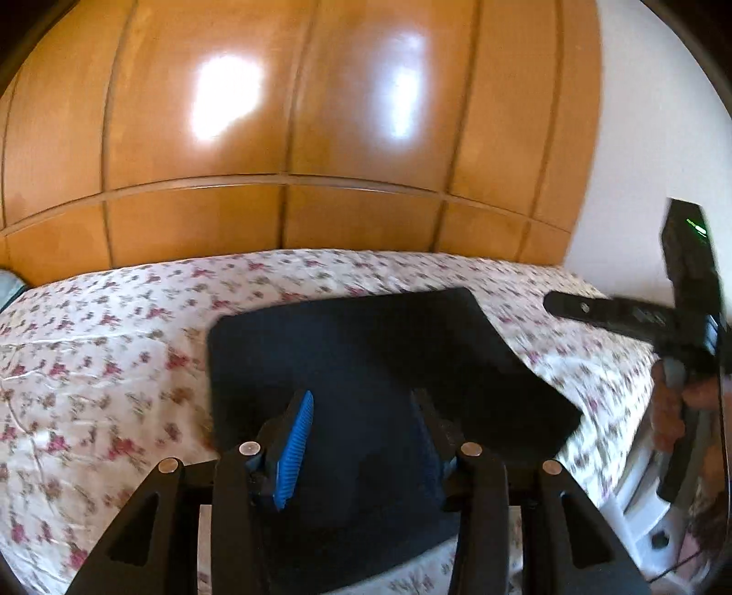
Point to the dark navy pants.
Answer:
(366, 339)

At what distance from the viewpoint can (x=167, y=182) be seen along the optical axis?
40.5cm

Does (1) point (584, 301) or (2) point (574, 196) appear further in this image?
(2) point (574, 196)

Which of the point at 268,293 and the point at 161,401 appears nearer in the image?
the point at 161,401

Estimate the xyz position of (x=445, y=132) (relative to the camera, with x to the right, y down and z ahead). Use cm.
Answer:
(20.5, -44.2, 53.6)

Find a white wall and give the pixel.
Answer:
(641, 137)

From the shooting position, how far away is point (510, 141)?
0.593 metres

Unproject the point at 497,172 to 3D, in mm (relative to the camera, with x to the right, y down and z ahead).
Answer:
(388, -411, 644)

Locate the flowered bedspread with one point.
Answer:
(115, 343)

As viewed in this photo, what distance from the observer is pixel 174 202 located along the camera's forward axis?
0.433 m

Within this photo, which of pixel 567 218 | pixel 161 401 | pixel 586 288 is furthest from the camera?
pixel 567 218

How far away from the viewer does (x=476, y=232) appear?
0.738 metres

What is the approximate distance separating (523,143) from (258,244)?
0.787 m

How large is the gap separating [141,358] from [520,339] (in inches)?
20.77

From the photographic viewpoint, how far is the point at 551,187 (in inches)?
28.99

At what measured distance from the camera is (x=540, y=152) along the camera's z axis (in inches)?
25.11

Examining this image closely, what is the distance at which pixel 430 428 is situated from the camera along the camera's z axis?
3.45 inches

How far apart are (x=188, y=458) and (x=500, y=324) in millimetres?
462

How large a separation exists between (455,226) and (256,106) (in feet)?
1.868

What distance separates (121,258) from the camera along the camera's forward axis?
438 millimetres
